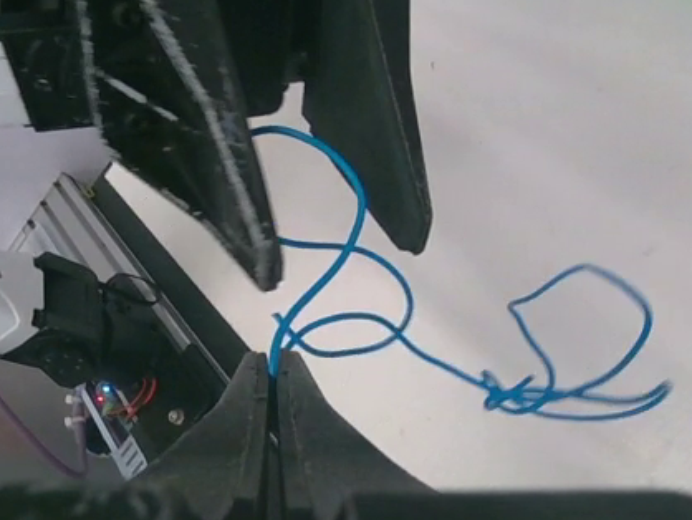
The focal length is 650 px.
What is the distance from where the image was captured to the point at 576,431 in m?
0.385

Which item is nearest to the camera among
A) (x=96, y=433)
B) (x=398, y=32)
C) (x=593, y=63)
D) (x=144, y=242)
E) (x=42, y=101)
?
(x=398, y=32)

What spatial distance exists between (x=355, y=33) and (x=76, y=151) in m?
0.691

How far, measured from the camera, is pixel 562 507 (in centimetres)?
3.4

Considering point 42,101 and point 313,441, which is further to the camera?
point 42,101

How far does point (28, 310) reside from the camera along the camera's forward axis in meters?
0.430

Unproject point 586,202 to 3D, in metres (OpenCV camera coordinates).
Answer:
(0.153, -0.036, 0.431)

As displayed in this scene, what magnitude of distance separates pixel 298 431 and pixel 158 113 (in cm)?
11.3

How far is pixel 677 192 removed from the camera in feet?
1.331

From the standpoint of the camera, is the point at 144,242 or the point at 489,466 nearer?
the point at 489,466

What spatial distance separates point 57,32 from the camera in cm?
24.0

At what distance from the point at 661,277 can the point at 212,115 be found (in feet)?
1.069

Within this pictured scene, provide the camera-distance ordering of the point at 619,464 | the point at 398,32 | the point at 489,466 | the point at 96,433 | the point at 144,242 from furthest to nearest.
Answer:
the point at 144,242 → the point at 96,433 → the point at 489,466 → the point at 619,464 → the point at 398,32

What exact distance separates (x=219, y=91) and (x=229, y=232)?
0.034m

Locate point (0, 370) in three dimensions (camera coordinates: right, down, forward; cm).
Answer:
(-39.7, 12.6, 70.1)

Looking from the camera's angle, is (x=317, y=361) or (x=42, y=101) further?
(x=317, y=361)

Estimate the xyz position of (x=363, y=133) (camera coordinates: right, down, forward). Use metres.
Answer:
(0.004, -0.035, 0.180)

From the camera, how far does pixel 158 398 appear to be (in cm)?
54.8

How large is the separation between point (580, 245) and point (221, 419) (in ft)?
1.202

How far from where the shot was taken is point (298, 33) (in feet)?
0.640

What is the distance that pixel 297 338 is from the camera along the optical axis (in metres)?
0.499

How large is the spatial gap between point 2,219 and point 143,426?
1.222 feet

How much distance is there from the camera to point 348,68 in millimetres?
180
